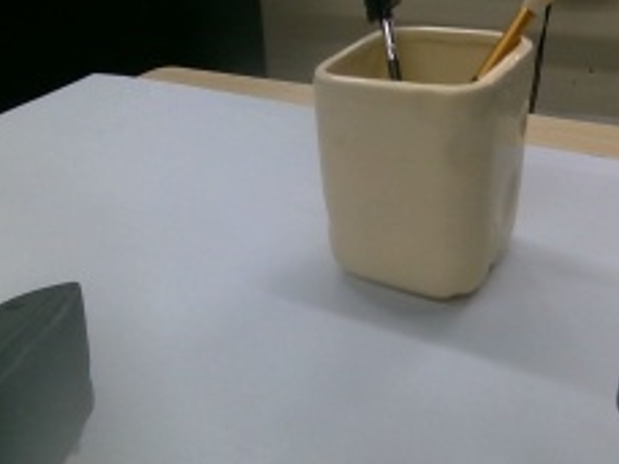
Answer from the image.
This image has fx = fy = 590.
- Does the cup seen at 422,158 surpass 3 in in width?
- yep
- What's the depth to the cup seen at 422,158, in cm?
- 24 cm from the camera.
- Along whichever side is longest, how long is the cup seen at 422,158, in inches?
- Probably 5 in.
